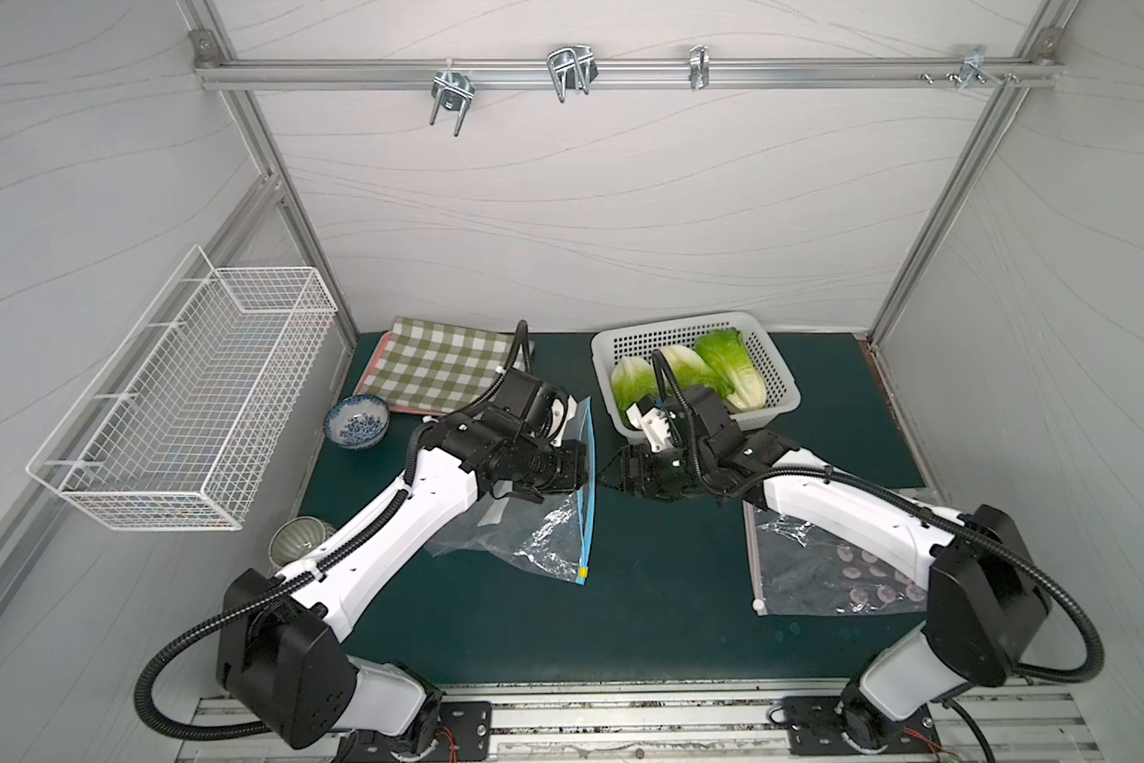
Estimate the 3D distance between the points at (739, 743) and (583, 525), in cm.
35.8
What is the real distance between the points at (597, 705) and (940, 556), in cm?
53.7
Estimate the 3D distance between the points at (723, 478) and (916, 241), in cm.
76.9
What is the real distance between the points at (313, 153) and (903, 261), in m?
1.130
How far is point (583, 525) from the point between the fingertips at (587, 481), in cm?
6.3
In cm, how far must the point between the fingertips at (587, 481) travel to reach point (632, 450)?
10.0
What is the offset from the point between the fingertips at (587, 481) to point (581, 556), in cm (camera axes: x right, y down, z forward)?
-0.8, 9.8, -3.1
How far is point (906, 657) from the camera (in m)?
0.560
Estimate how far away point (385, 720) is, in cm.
59.5
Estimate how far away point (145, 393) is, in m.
0.653
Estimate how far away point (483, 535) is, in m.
0.825
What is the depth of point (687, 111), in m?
0.890
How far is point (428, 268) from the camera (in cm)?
112.8
